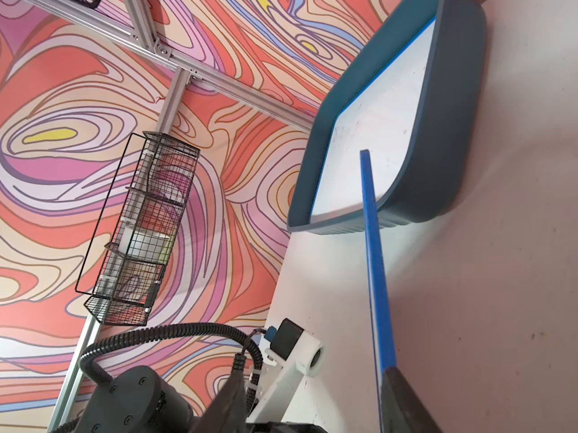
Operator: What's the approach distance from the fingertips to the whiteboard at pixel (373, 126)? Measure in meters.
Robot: 0.375
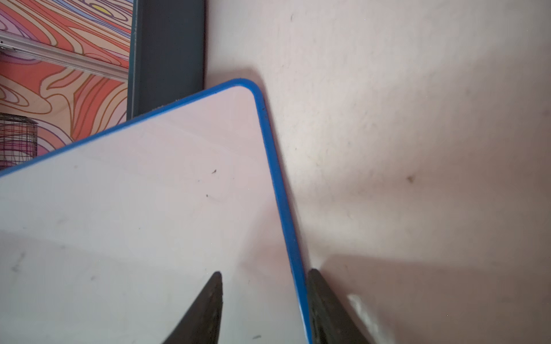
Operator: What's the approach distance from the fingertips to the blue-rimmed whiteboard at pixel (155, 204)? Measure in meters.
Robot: 0.048
